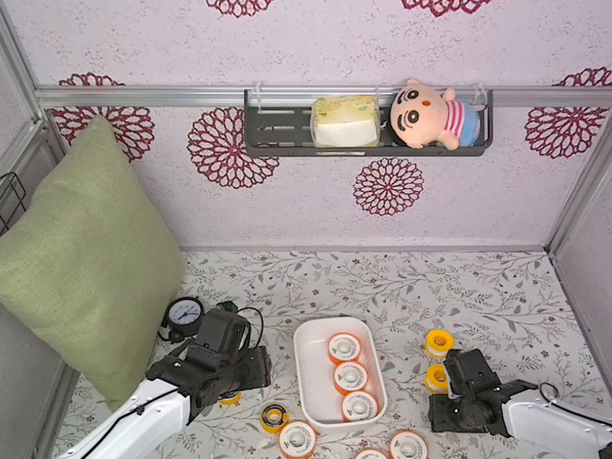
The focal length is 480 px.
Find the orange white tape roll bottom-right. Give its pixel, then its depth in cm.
(408, 449), 90.3 cm
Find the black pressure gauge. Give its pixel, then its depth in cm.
(185, 316), 107.4 cm
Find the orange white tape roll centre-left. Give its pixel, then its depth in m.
(297, 440), 0.910 m
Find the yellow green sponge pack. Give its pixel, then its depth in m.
(339, 121), 0.923 m
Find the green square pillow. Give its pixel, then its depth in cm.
(94, 289), 81.7 cm
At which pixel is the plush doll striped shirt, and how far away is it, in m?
(429, 118), 0.863 m
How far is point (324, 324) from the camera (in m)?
1.010
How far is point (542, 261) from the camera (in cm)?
122.5
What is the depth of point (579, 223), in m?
1.184
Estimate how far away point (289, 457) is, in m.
0.889
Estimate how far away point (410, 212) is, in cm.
121.2
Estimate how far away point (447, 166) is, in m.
1.116
